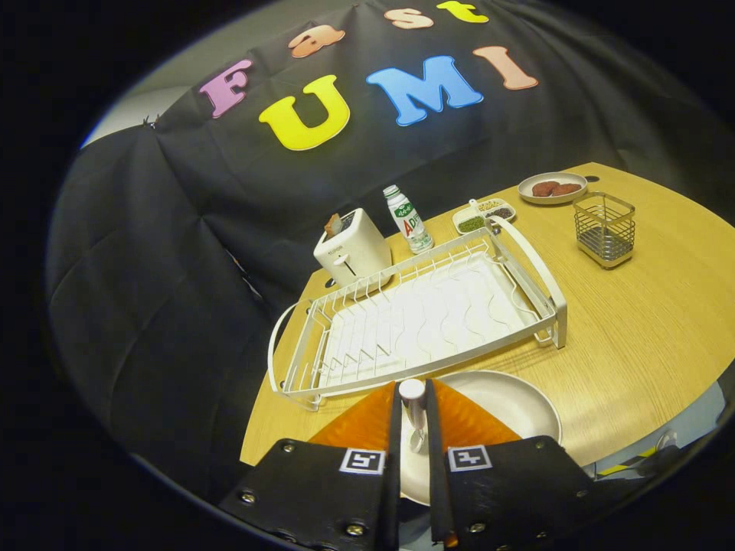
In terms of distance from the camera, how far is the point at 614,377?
0.427 ft

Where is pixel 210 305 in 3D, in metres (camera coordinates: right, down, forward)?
(-0.598, 0.118, 0.804)

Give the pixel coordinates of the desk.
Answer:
(652, 337)

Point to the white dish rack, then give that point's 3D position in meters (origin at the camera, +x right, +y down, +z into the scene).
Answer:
[415,321], at (0.078, 0.088, 0.404)

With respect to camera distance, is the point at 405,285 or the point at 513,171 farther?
the point at 513,171

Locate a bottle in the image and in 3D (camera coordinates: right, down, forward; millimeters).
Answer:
[407,219], at (87, -146, 547)

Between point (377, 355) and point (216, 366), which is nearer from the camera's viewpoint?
point (377, 355)

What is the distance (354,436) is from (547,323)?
0.677 ft

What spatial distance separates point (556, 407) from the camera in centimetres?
15.4

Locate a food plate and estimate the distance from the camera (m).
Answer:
(552,187), 0.475 m

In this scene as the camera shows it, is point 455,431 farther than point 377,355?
No

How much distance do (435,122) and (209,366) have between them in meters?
1.22

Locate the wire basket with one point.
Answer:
[604,228]

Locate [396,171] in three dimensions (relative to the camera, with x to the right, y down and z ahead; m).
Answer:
(0.083, -0.409, 0.783)

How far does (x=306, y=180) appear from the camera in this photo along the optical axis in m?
0.82

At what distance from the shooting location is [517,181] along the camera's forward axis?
2.431ft

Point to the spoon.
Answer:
(413, 405)

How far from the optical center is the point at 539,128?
607 mm

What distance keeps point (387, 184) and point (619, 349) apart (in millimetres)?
826

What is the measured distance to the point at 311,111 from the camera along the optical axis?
0.67 metres

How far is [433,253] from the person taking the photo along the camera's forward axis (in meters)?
0.44

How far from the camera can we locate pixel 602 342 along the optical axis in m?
0.17

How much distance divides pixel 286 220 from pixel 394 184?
425mm
